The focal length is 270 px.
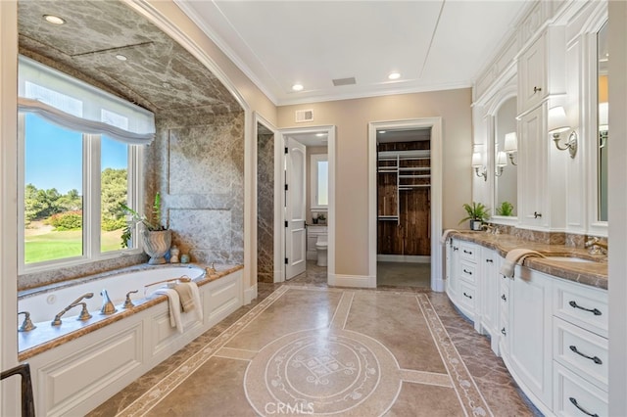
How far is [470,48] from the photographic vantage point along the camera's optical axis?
2982 millimetres

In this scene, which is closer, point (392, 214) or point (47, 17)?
point (47, 17)

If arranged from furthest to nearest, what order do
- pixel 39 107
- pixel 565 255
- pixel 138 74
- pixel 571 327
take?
pixel 138 74, pixel 39 107, pixel 565 255, pixel 571 327

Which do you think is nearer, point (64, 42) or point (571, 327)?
point (571, 327)

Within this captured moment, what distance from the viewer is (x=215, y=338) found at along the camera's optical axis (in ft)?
8.14

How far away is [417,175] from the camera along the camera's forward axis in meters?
5.98

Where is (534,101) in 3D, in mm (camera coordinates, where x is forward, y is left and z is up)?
(2264, -1881, 913)

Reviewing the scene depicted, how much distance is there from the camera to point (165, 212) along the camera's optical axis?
3576 mm

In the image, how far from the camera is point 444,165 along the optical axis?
3.80 metres

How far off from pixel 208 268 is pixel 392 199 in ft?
14.6

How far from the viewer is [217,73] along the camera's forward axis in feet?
9.01

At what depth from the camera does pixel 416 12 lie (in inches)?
94.6

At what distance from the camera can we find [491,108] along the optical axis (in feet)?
10.8

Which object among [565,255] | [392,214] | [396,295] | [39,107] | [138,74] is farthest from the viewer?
[392,214]

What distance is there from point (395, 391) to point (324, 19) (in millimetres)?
3089

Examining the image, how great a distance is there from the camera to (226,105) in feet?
10.6

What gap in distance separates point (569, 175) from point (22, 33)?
4425 millimetres

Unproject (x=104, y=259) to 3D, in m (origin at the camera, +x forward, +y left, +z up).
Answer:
(2.93, 2.30, -0.57)

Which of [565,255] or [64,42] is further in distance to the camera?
[64,42]

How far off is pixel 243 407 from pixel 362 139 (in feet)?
11.6

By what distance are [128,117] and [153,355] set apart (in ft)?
8.67

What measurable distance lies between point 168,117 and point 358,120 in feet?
8.75

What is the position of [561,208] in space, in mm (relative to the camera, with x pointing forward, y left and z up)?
(2061, -1925, -4)
